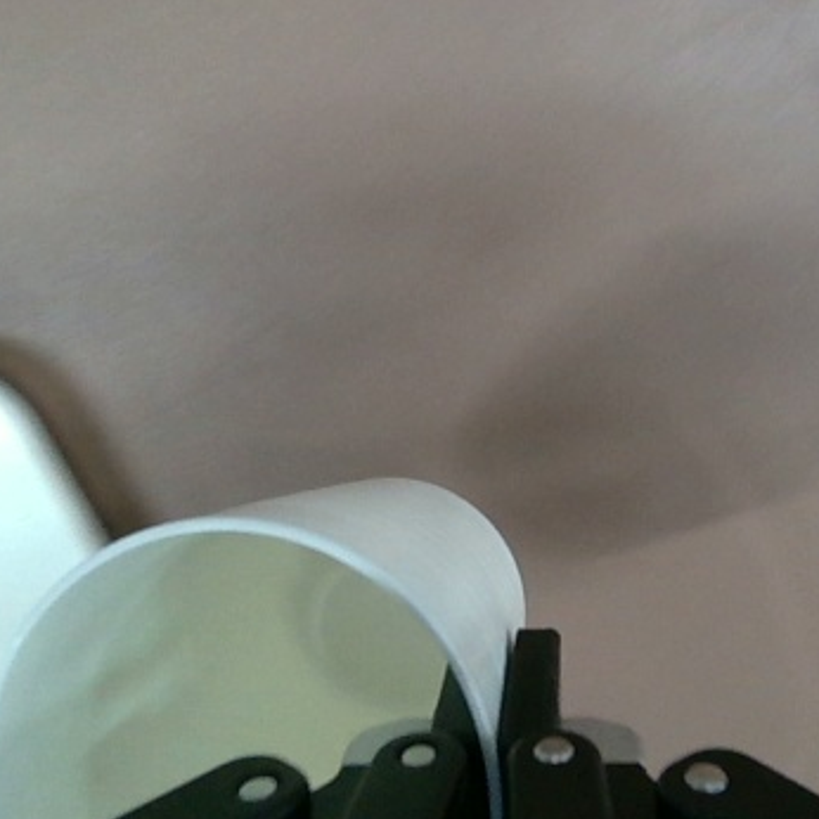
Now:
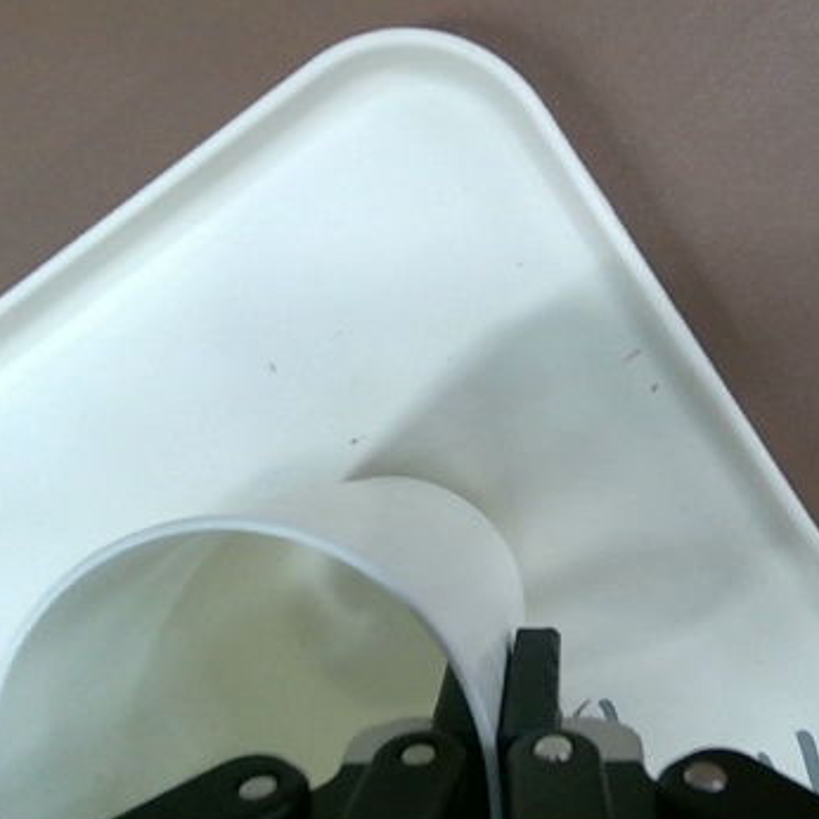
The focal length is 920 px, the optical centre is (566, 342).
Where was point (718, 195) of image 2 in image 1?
[175, 494]
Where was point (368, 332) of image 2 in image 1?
out of view
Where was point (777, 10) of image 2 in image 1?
[225, 378]
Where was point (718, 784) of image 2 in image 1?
on the gripper
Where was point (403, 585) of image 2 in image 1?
moved
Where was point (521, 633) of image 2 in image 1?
on the gripper
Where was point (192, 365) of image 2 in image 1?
out of view
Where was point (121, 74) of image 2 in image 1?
out of view
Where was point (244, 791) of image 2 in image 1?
on the gripper
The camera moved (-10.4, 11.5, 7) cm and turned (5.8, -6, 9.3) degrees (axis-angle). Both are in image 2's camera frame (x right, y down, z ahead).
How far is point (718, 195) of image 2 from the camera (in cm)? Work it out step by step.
Same point in image 1: (175, 494)
Lens distortion: small
Without the rotation = (175, 494) rotated by (-5.8, 6, -9.3) degrees = (312, 637)
Parallax in y = 637 - 195 = 442 px
Pixels from centre = 637 - 342 = 295 px
Depth = (focal length * move down - pixels from centre * move ahead) / parallax = (920 * 11.5 - 295 * 7) / 442 = (10580 - 2065) / 442 = 8515 / 442 = 19.3 cm
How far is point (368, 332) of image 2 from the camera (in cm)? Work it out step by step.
Same point in image 1: out of view, so can't triangulate
Depth ~ 20.1 cm
